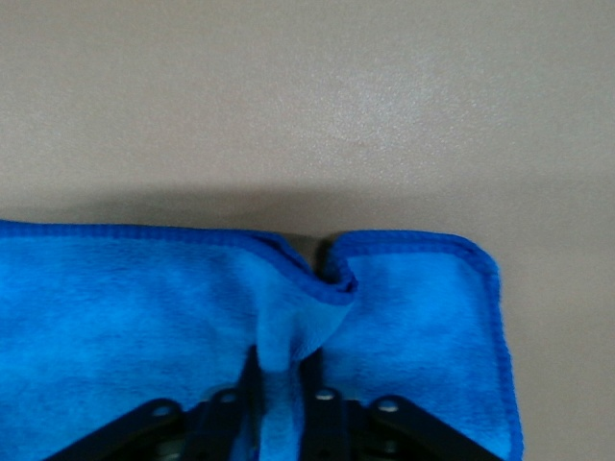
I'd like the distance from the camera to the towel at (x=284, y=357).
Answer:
13.3 cm
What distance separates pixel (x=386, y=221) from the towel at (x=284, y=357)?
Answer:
6.4 cm
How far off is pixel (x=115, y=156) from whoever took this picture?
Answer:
14.1 cm
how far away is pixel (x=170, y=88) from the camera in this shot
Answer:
13.7 cm
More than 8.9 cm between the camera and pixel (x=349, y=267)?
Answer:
yes
